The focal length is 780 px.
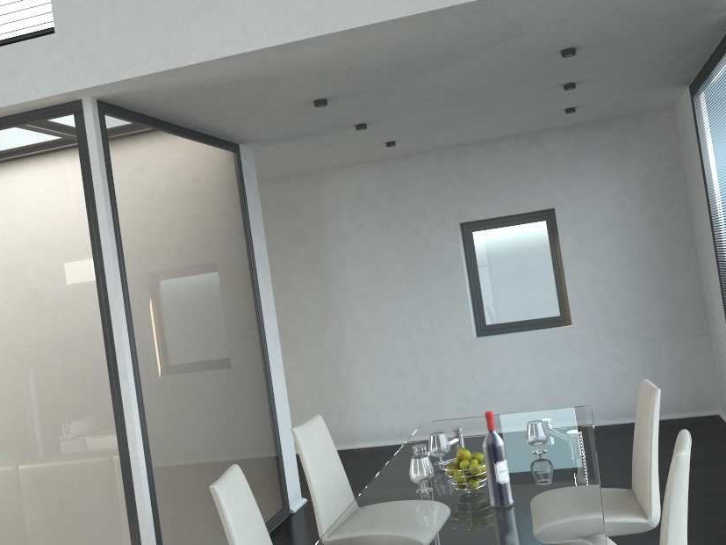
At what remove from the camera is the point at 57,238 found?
13.3 ft

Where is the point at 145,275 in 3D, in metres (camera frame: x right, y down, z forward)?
(-1.18, 0.02, 4.25)

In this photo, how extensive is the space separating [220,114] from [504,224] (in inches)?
136

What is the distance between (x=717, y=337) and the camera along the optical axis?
630 cm

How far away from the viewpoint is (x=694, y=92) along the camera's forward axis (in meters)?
5.65

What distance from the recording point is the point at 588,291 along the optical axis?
22.8ft

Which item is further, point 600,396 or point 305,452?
point 600,396

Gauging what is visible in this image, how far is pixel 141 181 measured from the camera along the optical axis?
14.3 ft

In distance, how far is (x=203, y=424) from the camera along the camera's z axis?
4642 millimetres

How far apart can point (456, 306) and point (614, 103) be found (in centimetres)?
232

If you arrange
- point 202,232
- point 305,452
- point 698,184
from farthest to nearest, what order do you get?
point 698,184 → point 202,232 → point 305,452

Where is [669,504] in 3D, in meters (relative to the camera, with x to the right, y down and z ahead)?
(0.87, 0.66, 2.19)

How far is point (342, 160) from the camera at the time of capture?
7096 millimetres

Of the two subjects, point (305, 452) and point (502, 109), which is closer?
point (305, 452)

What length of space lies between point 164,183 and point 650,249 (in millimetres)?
4327

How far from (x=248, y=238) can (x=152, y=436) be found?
6.27ft

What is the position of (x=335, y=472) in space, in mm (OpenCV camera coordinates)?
(-128, 949, 3729)

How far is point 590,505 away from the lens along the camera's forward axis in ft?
8.41

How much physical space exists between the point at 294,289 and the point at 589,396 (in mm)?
2965

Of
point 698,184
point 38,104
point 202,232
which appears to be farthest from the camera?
point 698,184

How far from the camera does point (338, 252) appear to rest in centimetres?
758

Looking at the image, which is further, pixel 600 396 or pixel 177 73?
pixel 600 396

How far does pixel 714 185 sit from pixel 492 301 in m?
2.44
